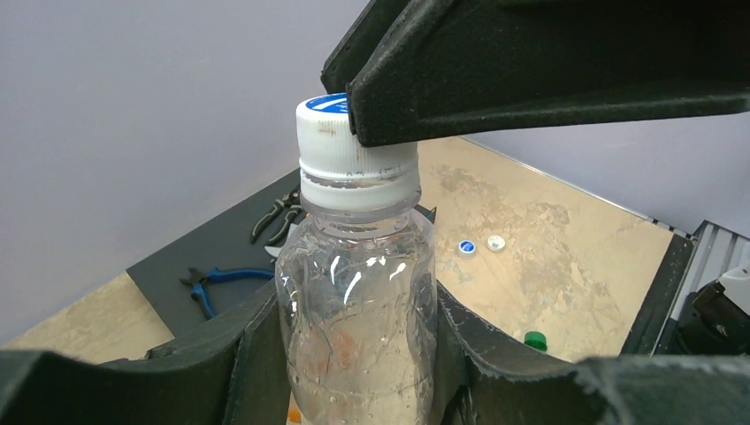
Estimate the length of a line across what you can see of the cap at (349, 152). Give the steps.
True size ≈ 2.8 cm
Edges: (300, 155), (416, 148)
Size in the image = sqrt((416 - 300)^2 + (155 - 148)^2) = 116 px
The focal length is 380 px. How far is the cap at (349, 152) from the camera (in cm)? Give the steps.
Depth = focal length * true size / size in the image = 380 * 2.8 / 116 = 9.2 cm
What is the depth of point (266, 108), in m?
0.715
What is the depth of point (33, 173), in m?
0.509
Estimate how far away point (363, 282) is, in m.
0.095
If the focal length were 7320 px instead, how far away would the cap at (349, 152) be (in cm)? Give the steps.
Depth = focal length * true size / size in the image = 7320 * 2.8 / 116 = 176.7 cm
